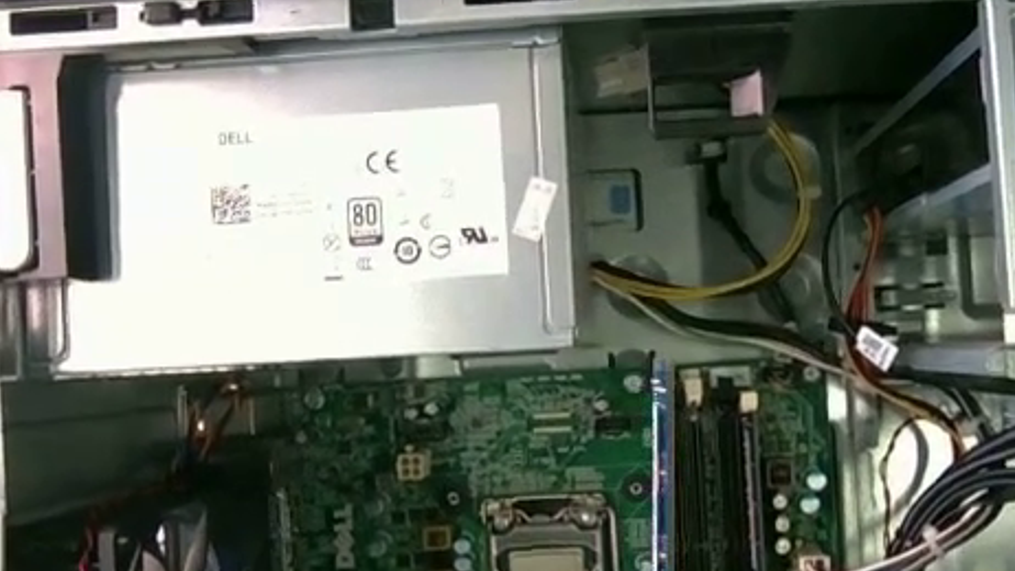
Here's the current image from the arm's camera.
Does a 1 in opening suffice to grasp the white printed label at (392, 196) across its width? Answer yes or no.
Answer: no
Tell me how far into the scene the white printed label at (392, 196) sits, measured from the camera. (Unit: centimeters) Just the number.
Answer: 21.8
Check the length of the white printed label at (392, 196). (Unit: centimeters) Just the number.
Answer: 7.7
